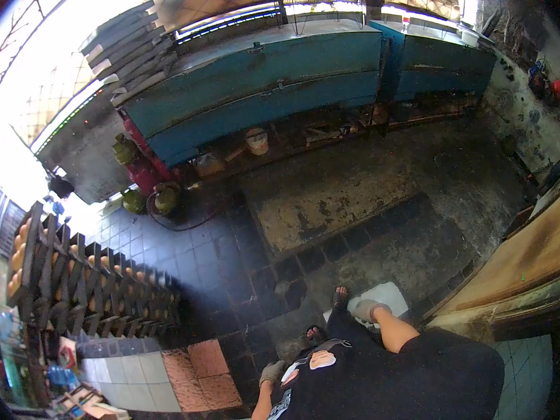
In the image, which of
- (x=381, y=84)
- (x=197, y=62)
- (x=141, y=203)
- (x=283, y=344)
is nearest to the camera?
(x=197, y=62)

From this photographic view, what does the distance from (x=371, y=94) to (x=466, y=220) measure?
1.524 meters

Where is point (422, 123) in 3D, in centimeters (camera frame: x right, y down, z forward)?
(168.7, -103.5, 204.1)

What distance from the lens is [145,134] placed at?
1.423m

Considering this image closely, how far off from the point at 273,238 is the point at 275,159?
32.56 inches

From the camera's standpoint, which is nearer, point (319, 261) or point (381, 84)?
point (319, 261)

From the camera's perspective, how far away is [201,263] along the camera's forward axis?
1.759m

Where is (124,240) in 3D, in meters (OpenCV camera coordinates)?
(-1.723, 0.330, 1.956)

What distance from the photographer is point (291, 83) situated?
149.1 centimetres

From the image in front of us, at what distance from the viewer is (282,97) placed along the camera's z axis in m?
1.627

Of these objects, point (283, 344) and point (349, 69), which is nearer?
point (283, 344)

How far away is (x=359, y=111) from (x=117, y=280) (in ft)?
8.031

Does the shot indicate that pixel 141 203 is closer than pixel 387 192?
No

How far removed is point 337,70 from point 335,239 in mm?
1417

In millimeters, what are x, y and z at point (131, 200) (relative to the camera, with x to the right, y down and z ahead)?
(-1632, -105, 1988)

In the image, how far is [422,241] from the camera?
1.508m

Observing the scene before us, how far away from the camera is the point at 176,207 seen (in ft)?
6.702

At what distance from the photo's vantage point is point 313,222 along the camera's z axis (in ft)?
5.653

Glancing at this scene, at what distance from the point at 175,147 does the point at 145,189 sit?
0.632 m

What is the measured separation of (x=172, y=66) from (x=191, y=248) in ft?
4.930

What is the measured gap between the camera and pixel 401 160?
196.4 cm

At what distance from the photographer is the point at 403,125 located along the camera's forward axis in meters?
2.110

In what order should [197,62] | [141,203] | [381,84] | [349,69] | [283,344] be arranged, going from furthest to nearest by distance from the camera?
[141,203], [381,84], [349,69], [283,344], [197,62]
